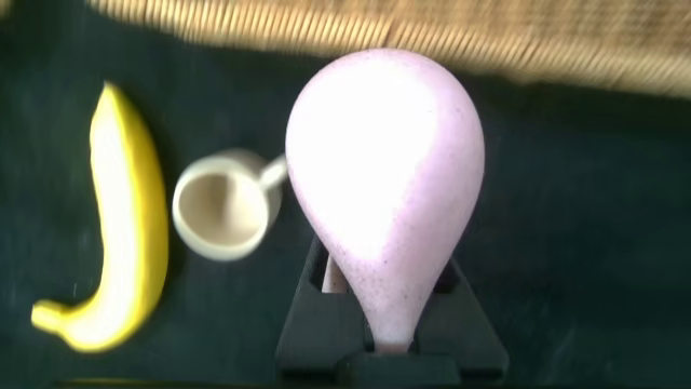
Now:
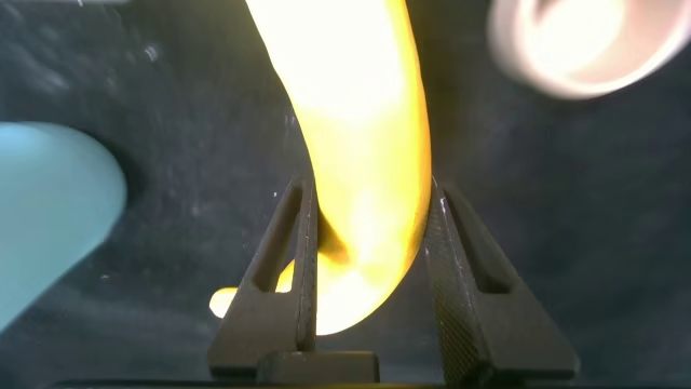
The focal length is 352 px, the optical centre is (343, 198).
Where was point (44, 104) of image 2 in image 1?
out of view
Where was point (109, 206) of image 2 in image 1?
out of view
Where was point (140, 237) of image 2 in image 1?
out of view
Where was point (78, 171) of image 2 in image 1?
out of view
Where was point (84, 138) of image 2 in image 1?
out of view
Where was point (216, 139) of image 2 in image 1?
[28, 247]
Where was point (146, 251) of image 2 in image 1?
out of view
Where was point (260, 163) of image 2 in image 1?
[61, 266]
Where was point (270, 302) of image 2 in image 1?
on the gripper
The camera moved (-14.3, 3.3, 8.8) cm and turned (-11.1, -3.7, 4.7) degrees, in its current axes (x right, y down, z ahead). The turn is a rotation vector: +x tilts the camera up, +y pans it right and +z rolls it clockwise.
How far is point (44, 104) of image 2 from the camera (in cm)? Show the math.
In image 1: out of view, so can't triangulate
Estimated depth ≈ 17.8 cm
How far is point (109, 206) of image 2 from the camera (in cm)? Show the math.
In image 1: out of view, so can't triangulate
Estimated depth ≈ 17.8 cm
